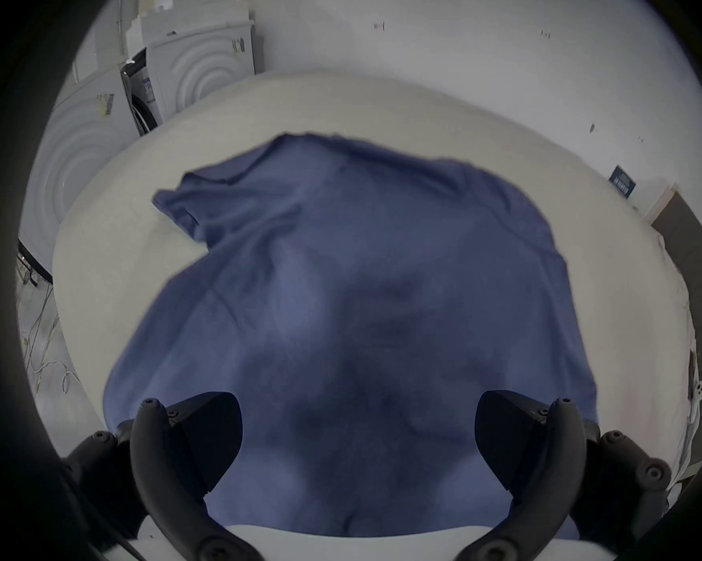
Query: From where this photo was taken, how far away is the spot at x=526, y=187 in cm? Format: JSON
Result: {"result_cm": 24.6}
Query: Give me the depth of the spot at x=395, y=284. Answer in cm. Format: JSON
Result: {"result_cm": 15.6}
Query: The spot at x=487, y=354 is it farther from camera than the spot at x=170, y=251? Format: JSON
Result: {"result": false}
